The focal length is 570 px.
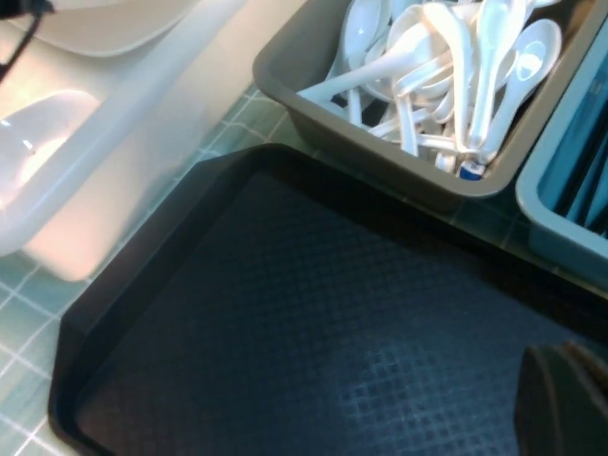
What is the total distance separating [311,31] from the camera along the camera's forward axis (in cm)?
51.8

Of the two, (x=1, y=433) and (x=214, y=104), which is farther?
(x=214, y=104)

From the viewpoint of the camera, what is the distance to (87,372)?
447mm

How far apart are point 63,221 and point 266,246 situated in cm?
15.7

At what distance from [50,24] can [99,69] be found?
0.073 meters

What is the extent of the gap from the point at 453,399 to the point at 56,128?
0.446 m

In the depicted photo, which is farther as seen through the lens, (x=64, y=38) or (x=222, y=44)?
(x=64, y=38)

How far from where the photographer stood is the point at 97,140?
38.8 cm

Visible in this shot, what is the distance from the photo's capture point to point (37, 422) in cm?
43.9

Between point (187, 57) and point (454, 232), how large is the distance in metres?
0.256

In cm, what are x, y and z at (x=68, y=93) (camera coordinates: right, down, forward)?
(-22.2, -12.8, 57.1)

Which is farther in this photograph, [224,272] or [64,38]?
[64,38]

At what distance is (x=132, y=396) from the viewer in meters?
0.441

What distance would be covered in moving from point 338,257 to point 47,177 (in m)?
0.228

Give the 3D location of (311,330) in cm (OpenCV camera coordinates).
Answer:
(0.6, 8.2, 45.8)

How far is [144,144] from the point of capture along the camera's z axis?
0.462 m

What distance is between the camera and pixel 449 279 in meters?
0.476

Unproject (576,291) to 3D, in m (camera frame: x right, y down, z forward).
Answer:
(0.223, 0.052, 0.456)

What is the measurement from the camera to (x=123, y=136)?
402 millimetres

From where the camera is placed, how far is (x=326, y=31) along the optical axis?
53.4cm

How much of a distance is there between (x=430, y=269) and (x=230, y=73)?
9.95 inches
